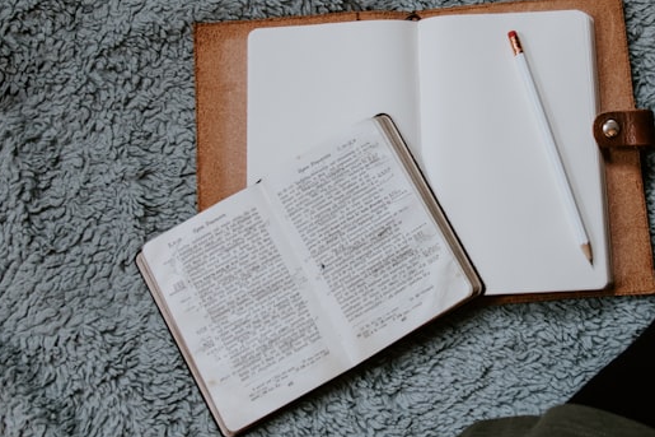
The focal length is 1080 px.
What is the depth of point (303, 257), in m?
0.795
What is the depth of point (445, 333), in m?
0.809
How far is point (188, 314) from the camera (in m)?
0.793
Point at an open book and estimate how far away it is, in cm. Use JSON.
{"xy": [455, 126], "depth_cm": 80.5}
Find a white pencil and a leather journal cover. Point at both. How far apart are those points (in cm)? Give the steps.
White pencil: pixel (550, 148), depth ≈ 79.6 cm
Leather journal cover: pixel (611, 122), depth ≈ 79.7 cm
Gap across the image ≈ 4.9 cm
Depth gap = 79.7 - 79.6 = 0.1 cm
Total distance = √(gap across the image² + depth gap²) = √(4.9² + 0.1²) = 4.9 cm
